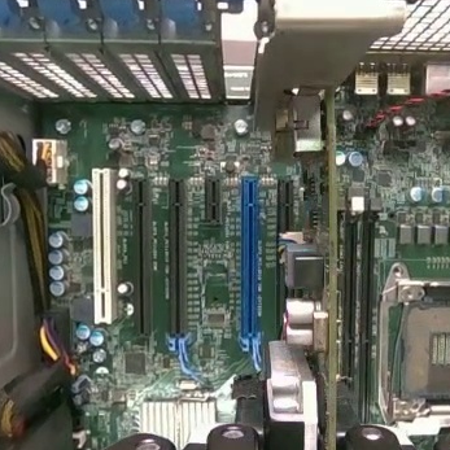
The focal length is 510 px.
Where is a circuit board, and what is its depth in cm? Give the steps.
Location: (200, 201)
Opposite edges: (53, 279), (276, 268)
Apparent size = √((276 − 53)² + (279 − 268)²) = 223 px
True size ≈ 12.6 cm
Distance = focal length × true size / apparent size = 510 × 12.6 / 223 = 28.8 cm
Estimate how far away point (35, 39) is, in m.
0.182
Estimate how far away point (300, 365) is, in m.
0.136
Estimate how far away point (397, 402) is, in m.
0.305
